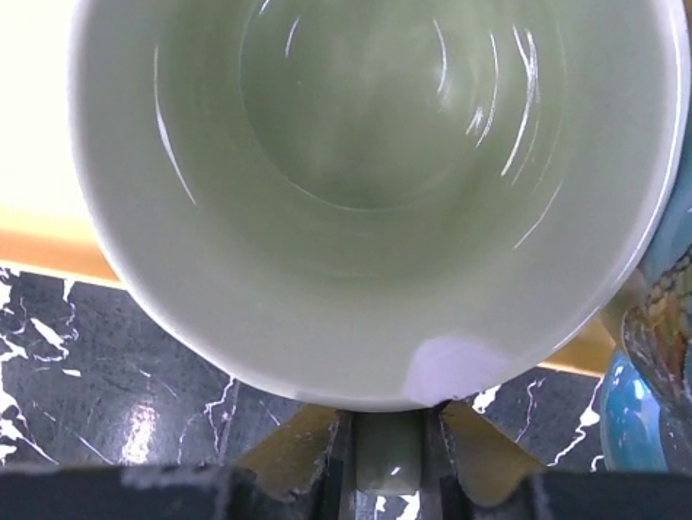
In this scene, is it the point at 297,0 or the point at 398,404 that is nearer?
the point at 398,404

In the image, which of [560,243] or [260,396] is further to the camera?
[260,396]

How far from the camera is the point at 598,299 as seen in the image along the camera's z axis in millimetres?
89

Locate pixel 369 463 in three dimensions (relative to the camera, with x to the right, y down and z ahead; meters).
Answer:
(0.005, 0.040, 0.110)

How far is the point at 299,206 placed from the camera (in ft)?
0.462

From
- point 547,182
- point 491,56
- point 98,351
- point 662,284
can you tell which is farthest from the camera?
point 98,351

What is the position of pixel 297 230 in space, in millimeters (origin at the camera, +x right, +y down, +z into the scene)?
(-11, -7, 133)

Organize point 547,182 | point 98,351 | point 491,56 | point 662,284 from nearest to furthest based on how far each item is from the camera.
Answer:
point 662,284 → point 547,182 → point 491,56 → point 98,351

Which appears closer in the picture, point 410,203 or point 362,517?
point 410,203

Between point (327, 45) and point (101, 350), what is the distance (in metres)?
0.136

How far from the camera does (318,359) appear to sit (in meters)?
0.103

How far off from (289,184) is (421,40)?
47 millimetres

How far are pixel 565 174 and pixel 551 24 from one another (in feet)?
0.090

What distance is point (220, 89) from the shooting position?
0.417 ft

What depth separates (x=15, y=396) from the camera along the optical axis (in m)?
0.219

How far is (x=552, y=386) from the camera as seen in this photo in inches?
7.77

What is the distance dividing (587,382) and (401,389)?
0.127m

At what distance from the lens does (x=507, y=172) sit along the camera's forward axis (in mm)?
126

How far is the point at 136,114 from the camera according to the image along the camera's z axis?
99 millimetres

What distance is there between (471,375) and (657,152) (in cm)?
4.6

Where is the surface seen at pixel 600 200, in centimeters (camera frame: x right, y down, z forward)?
(4.3, -1.0, 9.3)

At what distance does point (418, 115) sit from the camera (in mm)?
143

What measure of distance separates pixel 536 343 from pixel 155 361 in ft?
0.506
